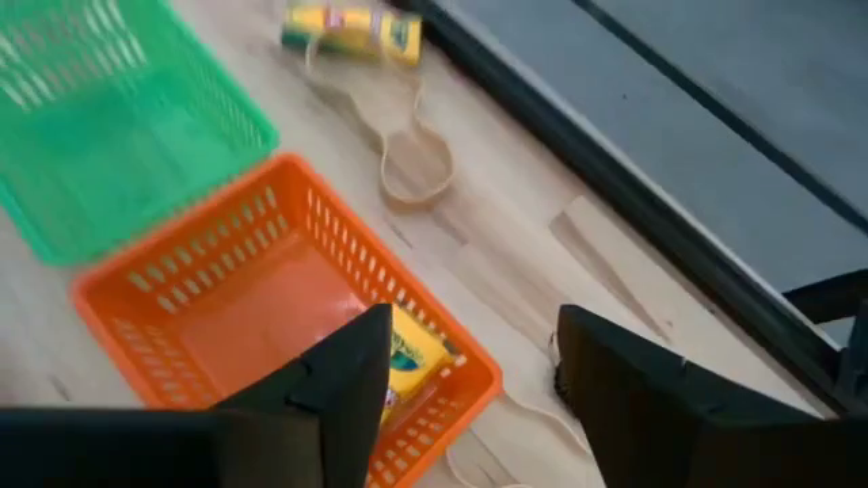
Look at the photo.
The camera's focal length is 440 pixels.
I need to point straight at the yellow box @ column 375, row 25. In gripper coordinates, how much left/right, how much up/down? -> Left by 2.1 inches / up by 3.7 inches.
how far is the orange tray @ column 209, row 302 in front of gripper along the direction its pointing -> About 4.5 inches.
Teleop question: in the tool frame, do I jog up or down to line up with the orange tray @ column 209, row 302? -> Down.
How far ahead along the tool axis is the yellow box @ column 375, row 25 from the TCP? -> About 9.7 inches.
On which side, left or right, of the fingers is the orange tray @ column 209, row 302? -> Left.
